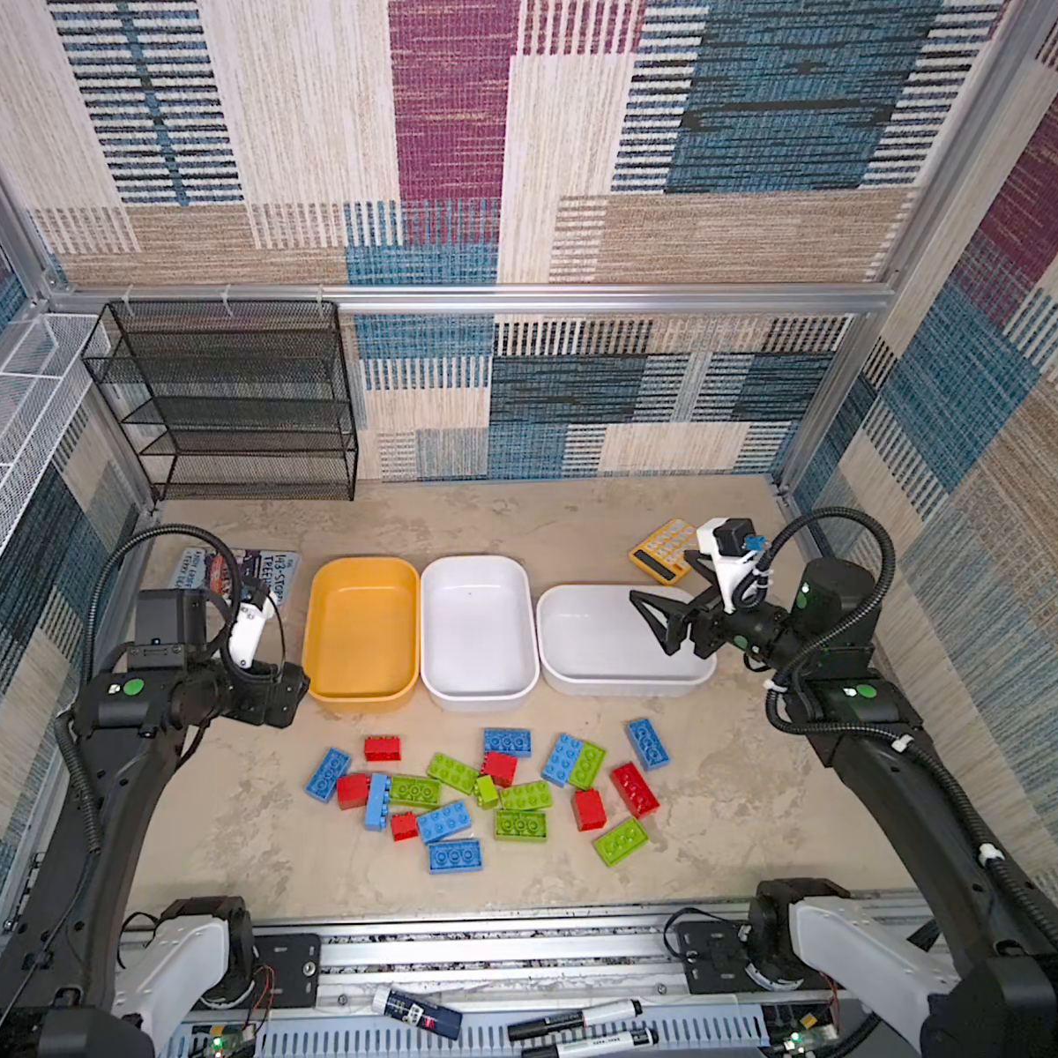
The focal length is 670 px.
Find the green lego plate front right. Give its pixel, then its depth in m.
(623, 840), 0.830 m
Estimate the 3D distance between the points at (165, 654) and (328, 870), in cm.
39.0
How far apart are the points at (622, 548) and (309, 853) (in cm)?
66.8
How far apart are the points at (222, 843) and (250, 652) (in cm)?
30.7
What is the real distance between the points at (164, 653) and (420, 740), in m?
0.429
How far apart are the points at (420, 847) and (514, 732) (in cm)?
19.3
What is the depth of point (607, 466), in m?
1.270
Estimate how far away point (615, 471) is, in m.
1.286
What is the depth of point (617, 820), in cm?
85.4
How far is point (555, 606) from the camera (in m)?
1.009
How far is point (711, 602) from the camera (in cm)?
68.6
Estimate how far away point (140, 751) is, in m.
0.493
